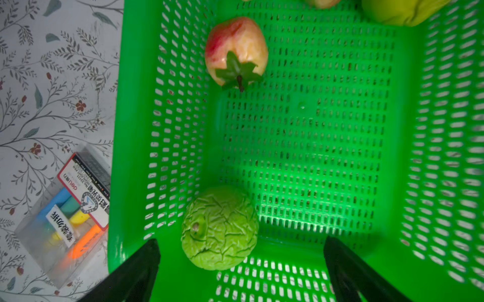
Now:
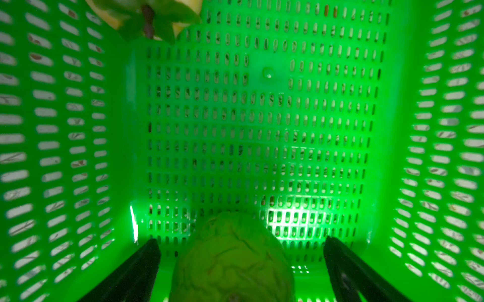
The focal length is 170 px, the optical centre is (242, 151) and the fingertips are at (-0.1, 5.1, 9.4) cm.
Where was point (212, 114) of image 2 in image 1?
[264, 131]
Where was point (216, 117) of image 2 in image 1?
[266, 133]
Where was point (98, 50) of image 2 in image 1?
[206, 94]
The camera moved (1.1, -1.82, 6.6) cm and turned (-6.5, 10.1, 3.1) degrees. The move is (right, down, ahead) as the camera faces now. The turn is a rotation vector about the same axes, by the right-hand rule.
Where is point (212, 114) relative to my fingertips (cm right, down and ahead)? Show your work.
Match in image 1: (264, 131)
Lens distortion: small
With the camera's turn undone = (264, 131) rotated by (6.5, -10.1, -3.1) degrees = (232, 111)
Shift in x = 232 - 212 = 20 px
Pixels from centre = 232 - 242 = -10 px
Depth = (focal length * move right - pixels from centre * move ahead) / shift = (170 * 1.1 - (-10) * 6.6) / 20 = (187 - (-66)) / 20 = 253 / 20 = 12.7 cm
Right of the camera ≈ -2.2 cm
Down from the camera ≈ -2.5 cm
From the fingertips = (right, down, depth) - fingertips = (-2.2, -2.5, 12.7) - (-0.1, 5.1, 9.4) = (-2.1, -7.6, 3.3) cm
Would the fingertips close on that exact spot? no
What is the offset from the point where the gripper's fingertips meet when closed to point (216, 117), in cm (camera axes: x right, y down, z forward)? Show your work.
Match in image 1: (266, 133)
Lens distortion: small
With the camera's turn undone = (266, 133) rotated by (6.5, -10.1, -3.1) degrees = (234, 113)
Shift in x = 234 - 216 = 18 px
Pixels from centre = 234 - 242 = -8 px
Depth = (focal length * move right - pixels from centre * move ahead) / shift = (170 * 1.1 - (-8) * 6.6) / 18 = (187 - (-52.8)) / 18 = 239.8 / 18 = 13.3 cm
Right of the camera ≈ -2.0 cm
Down from the camera ≈ -2.5 cm
From the fingertips = (right, down, depth) - fingertips = (-2.0, -2.5, 13.3) - (-0.1, 5.1, 9.4) = (-1.9, -7.6, 3.9) cm
Would the fingertips close on that exact spot? no
